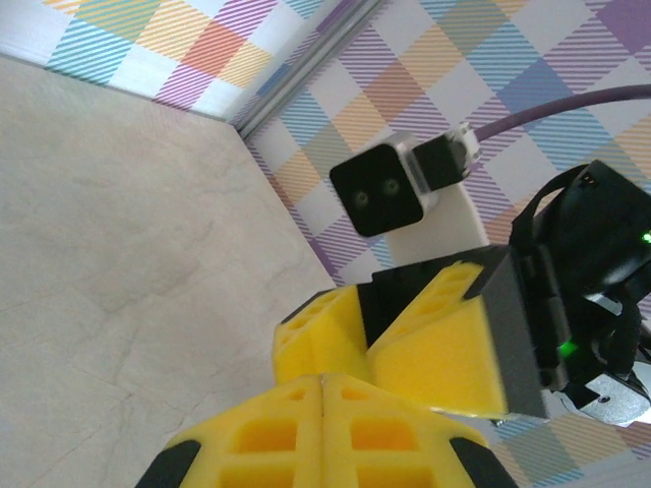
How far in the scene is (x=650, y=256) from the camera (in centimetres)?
19.5

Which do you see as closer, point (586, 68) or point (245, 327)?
point (245, 327)

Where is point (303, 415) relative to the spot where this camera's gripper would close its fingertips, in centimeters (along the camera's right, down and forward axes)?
(-0.4, -0.5, -2.1)

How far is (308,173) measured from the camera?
869 mm

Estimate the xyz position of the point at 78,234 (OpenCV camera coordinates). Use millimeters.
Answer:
(-244, -11, 401)

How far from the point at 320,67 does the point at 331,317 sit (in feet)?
2.533

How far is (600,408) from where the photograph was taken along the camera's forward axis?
0.233m

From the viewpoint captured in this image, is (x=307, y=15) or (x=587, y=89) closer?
(x=587, y=89)

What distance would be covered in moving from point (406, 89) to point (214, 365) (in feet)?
2.011

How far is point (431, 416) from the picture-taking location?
70mm

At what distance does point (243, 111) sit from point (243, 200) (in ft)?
0.887

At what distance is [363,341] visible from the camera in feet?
0.594

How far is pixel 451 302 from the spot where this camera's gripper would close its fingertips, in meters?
0.055

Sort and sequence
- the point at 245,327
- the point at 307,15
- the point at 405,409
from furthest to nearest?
the point at 307,15, the point at 245,327, the point at 405,409

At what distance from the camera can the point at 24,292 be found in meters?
0.328

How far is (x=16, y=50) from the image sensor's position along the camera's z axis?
478 mm

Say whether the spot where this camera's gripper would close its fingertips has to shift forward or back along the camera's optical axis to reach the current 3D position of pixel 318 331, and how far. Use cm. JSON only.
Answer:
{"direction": "forward", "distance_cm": 6.7}

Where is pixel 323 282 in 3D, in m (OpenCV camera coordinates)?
(0.008, 0.069, 0.748)

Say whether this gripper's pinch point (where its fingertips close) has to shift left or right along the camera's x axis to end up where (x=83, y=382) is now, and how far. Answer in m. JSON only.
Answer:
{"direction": "left", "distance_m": 0.193}

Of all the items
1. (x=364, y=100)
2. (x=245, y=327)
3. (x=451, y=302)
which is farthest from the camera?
(x=364, y=100)

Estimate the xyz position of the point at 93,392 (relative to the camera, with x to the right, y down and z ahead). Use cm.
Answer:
(-18.5, 12.1, 32.3)

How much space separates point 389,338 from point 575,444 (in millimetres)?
780

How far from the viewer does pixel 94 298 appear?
0.373m

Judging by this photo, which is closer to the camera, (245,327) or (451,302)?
(451,302)

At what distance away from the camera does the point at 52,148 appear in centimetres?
44.0

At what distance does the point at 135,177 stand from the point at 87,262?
0.168 m

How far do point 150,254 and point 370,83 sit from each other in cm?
55.9
